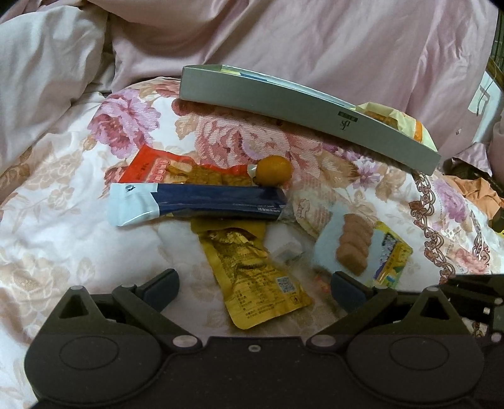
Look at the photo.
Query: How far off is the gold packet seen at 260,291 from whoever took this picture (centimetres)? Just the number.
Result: 15.2
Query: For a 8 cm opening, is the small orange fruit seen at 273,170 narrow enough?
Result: yes
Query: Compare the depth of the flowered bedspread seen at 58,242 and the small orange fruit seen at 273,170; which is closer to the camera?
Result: flowered bedspread
